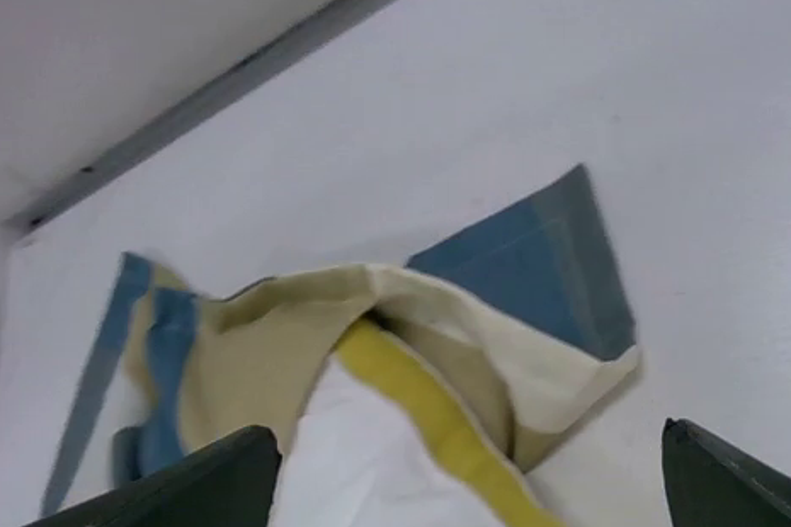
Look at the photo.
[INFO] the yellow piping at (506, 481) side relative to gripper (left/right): Right
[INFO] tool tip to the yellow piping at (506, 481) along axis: 0.066 meters
